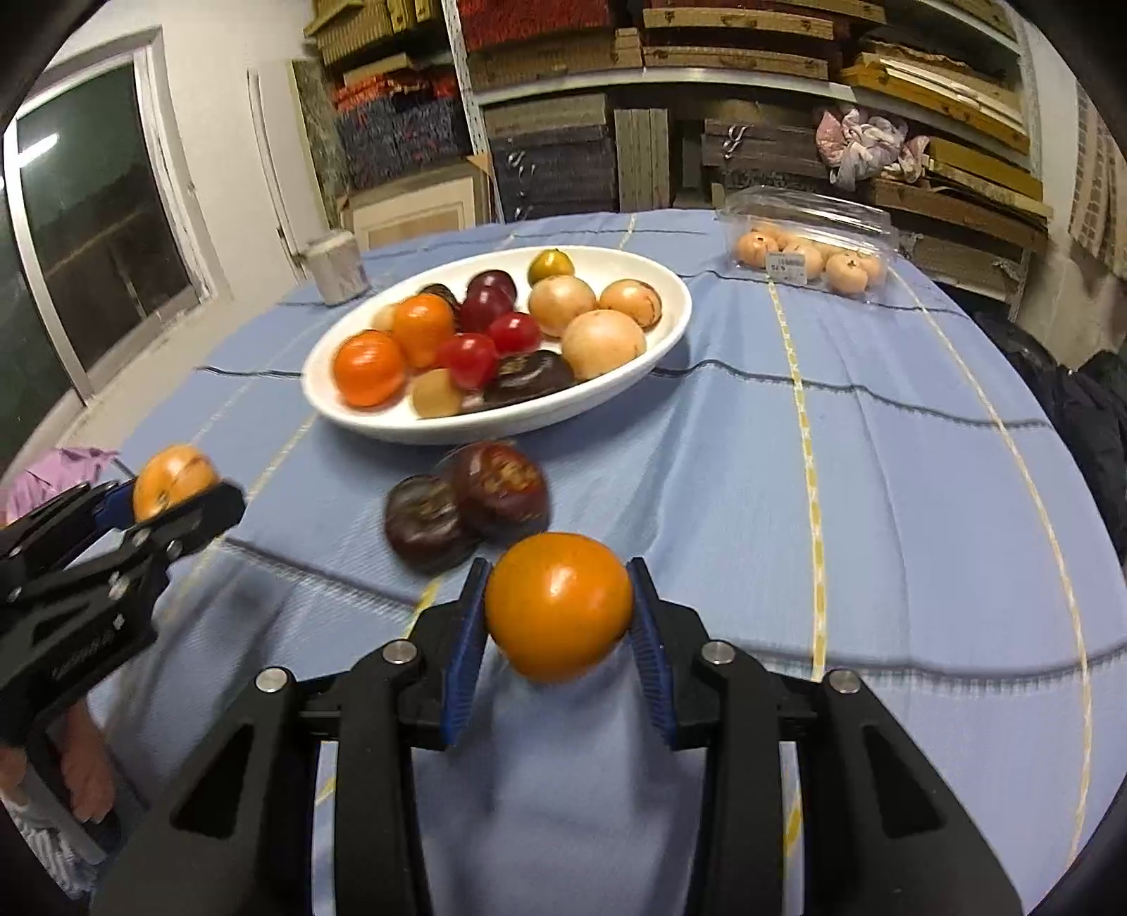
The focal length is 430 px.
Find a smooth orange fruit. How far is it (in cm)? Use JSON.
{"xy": [558, 607], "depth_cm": 9.5}
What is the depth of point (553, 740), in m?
0.115
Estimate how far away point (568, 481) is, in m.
0.195
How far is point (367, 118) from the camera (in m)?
1.121
